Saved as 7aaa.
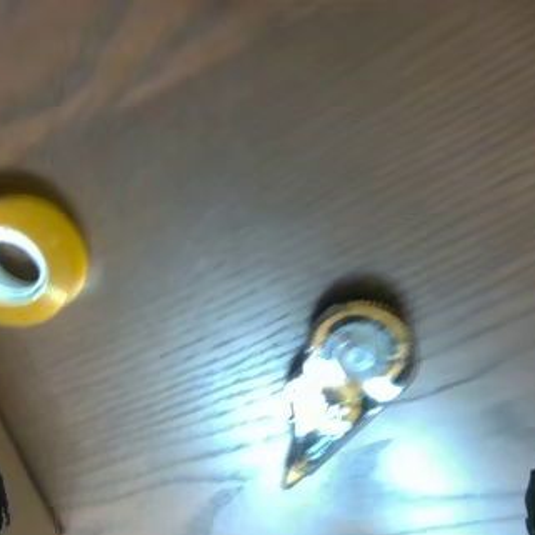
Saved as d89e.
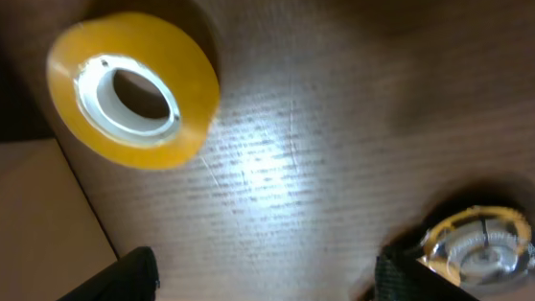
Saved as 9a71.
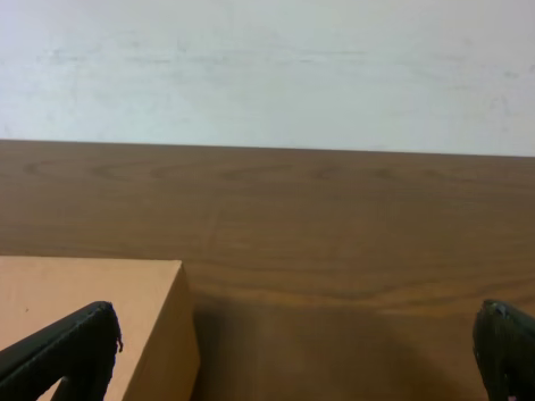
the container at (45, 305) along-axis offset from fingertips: 84 mm.
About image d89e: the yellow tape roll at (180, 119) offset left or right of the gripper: Left by 29 mm.
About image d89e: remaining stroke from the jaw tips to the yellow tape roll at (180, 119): 33 mm.
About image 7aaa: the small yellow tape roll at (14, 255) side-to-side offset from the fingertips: Left by 112 mm.
